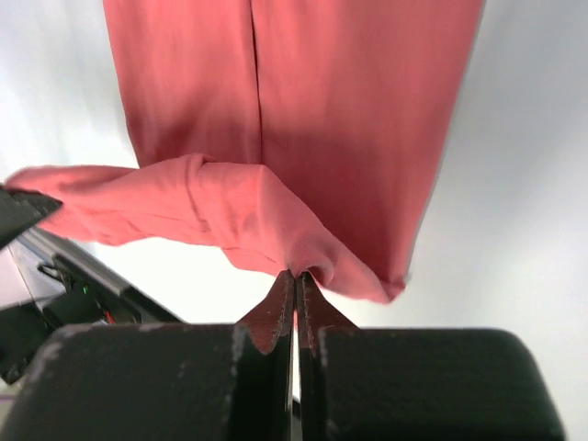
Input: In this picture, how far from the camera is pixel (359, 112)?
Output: 19.7 cm
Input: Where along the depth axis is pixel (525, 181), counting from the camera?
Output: 18.0 cm
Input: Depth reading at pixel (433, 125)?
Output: 18.2 cm
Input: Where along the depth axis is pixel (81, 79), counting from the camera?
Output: 33.0 cm
